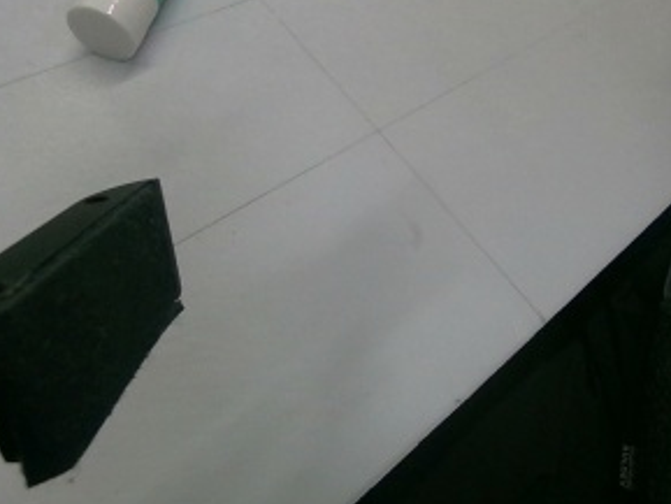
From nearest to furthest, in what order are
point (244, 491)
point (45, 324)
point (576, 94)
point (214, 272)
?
1. point (45, 324)
2. point (244, 491)
3. point (214, 272)
4. point (576, 94)

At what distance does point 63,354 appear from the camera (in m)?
0.07

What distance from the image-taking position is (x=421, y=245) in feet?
0.66

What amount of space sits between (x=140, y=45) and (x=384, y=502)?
0.672ft

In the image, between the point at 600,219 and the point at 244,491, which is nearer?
the point at 244,491

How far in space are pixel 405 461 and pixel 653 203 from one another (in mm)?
170

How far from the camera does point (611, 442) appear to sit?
0.19 meters

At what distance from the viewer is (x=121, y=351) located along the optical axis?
0.08 metres

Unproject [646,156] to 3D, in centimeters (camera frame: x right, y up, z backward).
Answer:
(15.7, 4.8, -23.9)

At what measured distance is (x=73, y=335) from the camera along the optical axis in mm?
68

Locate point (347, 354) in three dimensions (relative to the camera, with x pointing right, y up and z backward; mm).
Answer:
(5, -36, -179)

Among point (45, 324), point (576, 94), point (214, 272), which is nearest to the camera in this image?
point (45, 324)

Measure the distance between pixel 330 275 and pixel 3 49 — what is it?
0.521 feet

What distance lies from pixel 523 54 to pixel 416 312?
0.520ft

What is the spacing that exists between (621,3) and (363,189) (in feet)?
0.71

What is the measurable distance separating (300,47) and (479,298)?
140mm

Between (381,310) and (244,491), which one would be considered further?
(381,310)

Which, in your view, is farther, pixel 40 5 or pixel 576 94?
pixel 576 94

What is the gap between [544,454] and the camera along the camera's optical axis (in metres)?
0.18

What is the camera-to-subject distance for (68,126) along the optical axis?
202 millimetres

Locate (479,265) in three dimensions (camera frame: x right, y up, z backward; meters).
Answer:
(0.059, -0.006, -0.201)

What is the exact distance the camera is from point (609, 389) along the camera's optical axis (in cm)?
19.7

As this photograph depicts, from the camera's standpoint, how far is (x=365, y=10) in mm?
251
